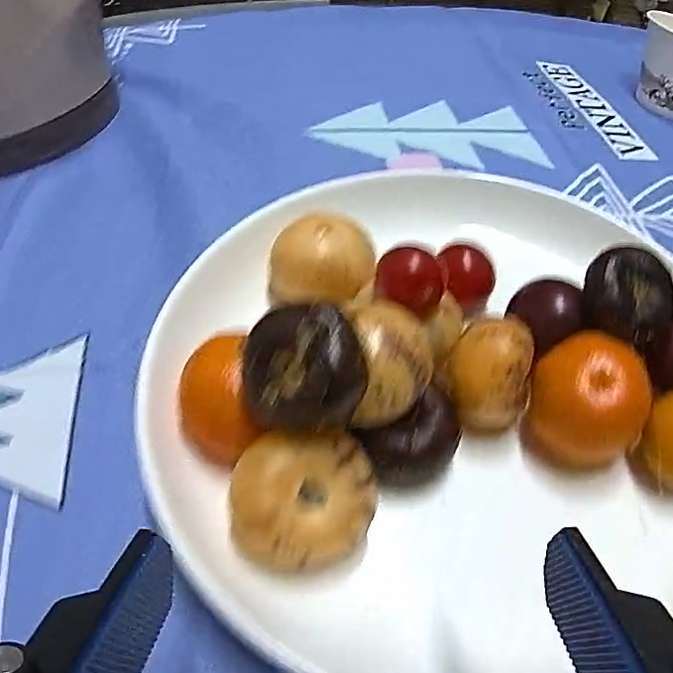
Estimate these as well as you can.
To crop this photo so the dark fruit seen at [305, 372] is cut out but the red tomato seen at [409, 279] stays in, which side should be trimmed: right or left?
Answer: left
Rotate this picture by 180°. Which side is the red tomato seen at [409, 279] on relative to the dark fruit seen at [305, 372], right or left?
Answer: left
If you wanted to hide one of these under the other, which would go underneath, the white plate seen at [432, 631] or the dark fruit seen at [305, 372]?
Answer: the dark fruit
